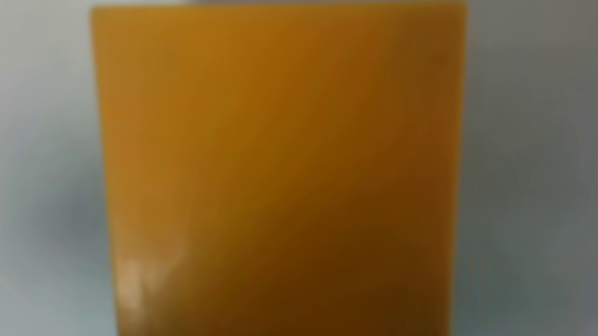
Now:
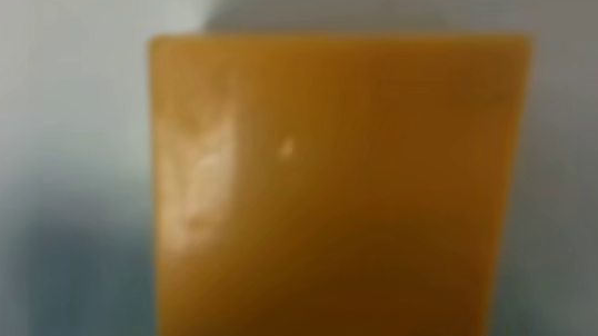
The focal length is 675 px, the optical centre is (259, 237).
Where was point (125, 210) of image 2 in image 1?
[84, 167]
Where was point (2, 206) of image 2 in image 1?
out of view
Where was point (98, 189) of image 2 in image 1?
[60, 150]
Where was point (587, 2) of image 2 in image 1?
out of view
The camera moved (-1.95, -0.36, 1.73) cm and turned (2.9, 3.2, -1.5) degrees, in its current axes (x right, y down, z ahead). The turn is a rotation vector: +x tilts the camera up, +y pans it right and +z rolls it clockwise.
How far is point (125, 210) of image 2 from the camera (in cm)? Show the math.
Match in image 1: (84, 167)
Lens distortion: small
With the camera's turn undone = (84, 167) rotated by (-2.9, -3.2, 1.5) degrees = (45, 195)
Disparity in x = 45 - 125 = -80 px
Pixels from centre = 45 - 259 = -214 px
Depth = (focal length · move right - pixels from centre · move ahead) / disparity = (675 · (-1.95) - (-214) · 1.73) / (-80) = (-1316.25 - (-370.22)) / (-80) = -946.03 / (-80) = 11.8 cm
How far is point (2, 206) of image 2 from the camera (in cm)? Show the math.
Match in image 1: out of view, so can't triangulate
Depth by eye ≈ 12.2 cm
